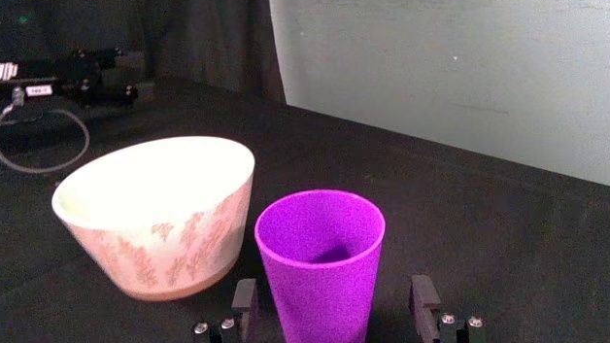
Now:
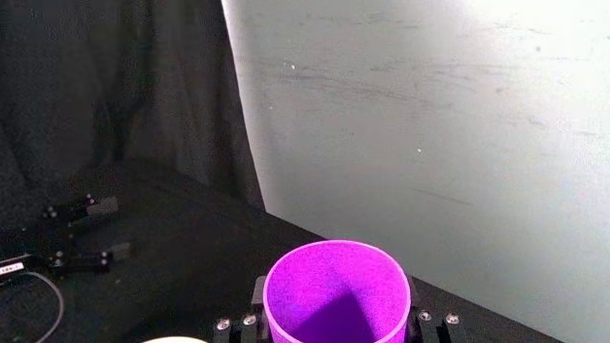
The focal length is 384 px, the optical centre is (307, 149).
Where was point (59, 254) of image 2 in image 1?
[86, 80]
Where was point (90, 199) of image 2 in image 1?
[118, 51]
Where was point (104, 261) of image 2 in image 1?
[128, 92]
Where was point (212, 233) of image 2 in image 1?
[237, 117]
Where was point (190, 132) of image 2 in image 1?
[221, 57]
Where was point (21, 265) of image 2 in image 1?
[50, 90]
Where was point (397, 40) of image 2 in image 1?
out of view
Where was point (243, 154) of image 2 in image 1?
[272, 78]
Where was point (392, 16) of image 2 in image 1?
out of view
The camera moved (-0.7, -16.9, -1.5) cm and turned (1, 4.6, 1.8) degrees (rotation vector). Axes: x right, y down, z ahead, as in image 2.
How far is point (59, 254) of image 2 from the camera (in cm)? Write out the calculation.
Match in image 1: (86, 80)
Lens distortion: small
With the camera's turn undone = (86, 80) rotated by (-1, -4.6, -1.8) degrees = (42, 91)
Parallax in y = 91 - 254 = -163 px
Pixels from centre = 91 - 149 = -58 px
Depth = (focal length * move down - pixels from centre * move ahead) / parallax = (384 * (-16.9) - (-58) * (-1.5)) / (-163) = (-6489.6 - 87) / (-163) = -6576.6 / (-163) = 40.3 cm
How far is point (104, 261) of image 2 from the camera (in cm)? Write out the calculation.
Match in image 1: (128, 92)
Lens distortion: small
With the camera's turn undone = (128, 92) rotated by (-1, -4.6, -1.8) degrees = (88, 103)
Parallax in y = 103 - 261 = -158 px
Pixels from centre = 103 - 149 = -46 px
Depth = (focal length * move down - pixels from centre * move ahead) / parallax = (384 * (-16.9) - (-46) * (-1.5)) / (-158) = (-6489.6 - 69) / (-158) = -6558.6 / (-158) = 41.5 cm
